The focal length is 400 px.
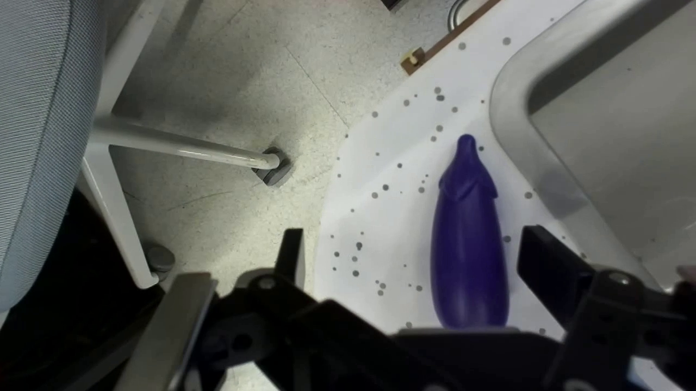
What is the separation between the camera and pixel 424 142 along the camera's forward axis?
174mm

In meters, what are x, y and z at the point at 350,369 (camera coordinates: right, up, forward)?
(0.001, -0.034, 0.077)

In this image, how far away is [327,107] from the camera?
2.431 ft

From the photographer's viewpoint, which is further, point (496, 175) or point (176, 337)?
point (496, 175)

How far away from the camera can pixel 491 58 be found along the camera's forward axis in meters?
0.162

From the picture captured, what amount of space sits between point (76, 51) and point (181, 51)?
0.487 m

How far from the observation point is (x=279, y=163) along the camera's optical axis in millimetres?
750

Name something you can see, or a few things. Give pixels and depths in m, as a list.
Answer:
- plastic eggplant [471, 256]: 0.151 m
- floor [234, 216]: 0.826 m
- sink [554, 178]: 0.158 m
- white speckled worktop [380, 227]: 0.186 m

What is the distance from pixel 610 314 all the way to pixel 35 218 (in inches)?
18.26

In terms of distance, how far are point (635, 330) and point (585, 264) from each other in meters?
0.042

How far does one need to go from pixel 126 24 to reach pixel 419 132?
0.651 metres

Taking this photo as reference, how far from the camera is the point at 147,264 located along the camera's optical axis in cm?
81.2

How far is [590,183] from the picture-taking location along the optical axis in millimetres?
224

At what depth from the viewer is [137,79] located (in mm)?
829

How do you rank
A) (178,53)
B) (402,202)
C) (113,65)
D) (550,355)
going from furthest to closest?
(178,53) → (113,65) → (402,202) → (550,355)

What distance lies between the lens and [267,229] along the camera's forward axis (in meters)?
0.812

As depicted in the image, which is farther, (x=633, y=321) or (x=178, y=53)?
(x=178, y=53)

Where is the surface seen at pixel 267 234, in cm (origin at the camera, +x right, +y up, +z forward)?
(-16.3, -7.7, 81.4)
